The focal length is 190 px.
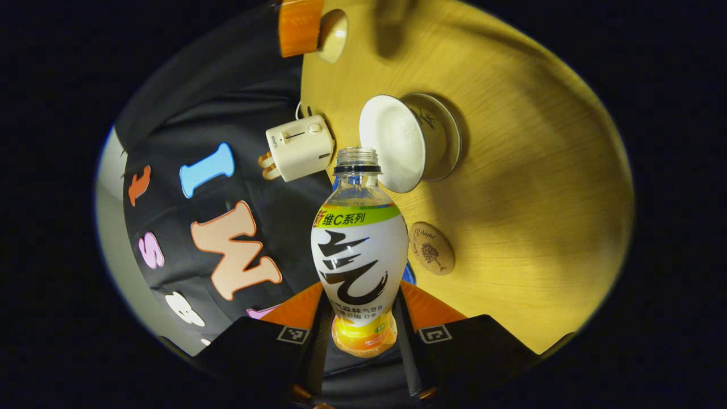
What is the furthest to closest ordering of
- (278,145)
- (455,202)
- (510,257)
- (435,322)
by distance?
(278,145) > (455,202) > (510,257) > (435,322)

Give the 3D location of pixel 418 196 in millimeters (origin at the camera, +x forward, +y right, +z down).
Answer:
(213, 68, -15)

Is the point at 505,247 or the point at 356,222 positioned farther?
the point at 505,247

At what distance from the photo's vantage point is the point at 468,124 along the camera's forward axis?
109mm

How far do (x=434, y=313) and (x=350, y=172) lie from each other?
102mm

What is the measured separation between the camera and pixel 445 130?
0.117m

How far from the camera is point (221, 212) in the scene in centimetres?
57.7

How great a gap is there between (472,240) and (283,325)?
17.6 cm

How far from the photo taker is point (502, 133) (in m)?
0.087

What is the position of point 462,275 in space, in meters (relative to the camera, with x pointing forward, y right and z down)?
(0.187, 0.123, 0.096)

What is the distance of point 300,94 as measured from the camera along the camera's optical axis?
71.0 cm

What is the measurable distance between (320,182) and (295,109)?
435mm

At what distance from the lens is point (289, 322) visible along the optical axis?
7.1 cm

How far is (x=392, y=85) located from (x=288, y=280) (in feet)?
2.280

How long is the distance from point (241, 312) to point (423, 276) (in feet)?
2.393

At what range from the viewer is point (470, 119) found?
10.5cm

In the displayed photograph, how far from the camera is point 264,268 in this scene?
565 mm

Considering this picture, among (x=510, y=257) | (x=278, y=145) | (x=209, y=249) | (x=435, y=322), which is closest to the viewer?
(x=435, y=322)

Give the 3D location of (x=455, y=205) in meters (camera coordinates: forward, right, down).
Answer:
(0.162, 0.091, -0.002)

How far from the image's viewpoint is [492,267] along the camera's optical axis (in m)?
0.139

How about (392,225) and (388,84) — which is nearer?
(392,225)

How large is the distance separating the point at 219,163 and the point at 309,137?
0.507 meters

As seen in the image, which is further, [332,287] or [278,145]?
[278,145]
